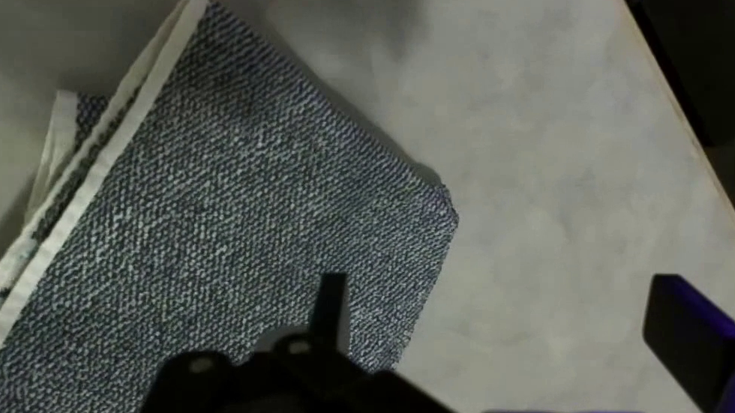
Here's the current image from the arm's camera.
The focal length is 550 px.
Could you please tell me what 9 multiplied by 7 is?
63
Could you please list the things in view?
Folded cloth, pale surface, black gripper parts
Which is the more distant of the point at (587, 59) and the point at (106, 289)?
The point at (587, 59).
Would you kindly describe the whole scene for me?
A folded, dark grey speckled cloth with pale edging lies on a light, mottled surface. Black parts of what looks like a gripper show at the bottom and right edges, and a dark area lies beyond the surface at the upper right.
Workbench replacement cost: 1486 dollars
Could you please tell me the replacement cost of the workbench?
1486 dollars
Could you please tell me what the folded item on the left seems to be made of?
Woven or terry fabric
